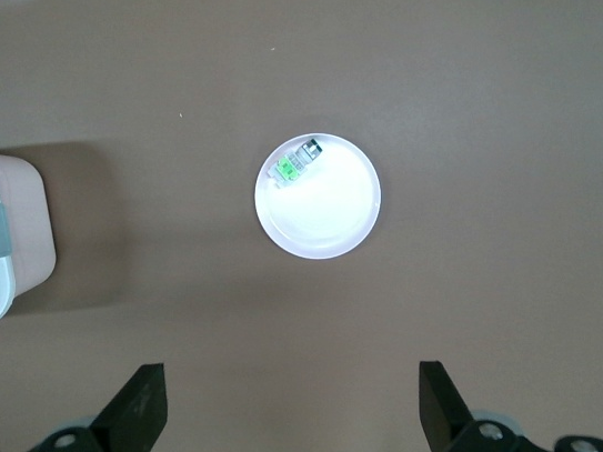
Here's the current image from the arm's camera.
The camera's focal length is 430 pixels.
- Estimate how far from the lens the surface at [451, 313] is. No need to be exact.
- Relative to the camera, the surface at [451, 313] sits at a depth of 0.66 m.
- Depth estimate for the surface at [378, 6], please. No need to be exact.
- The surface at [378, 6] is at a depth of 0.60 m.
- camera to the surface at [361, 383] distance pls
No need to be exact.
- In camera coordinates, the surface at [361, 383] has a depth of 0.68 m.
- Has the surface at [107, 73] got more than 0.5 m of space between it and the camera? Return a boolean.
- True
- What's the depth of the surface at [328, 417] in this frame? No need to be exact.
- The distance between the lens and the surface at [328, 417] is 0.69 m.
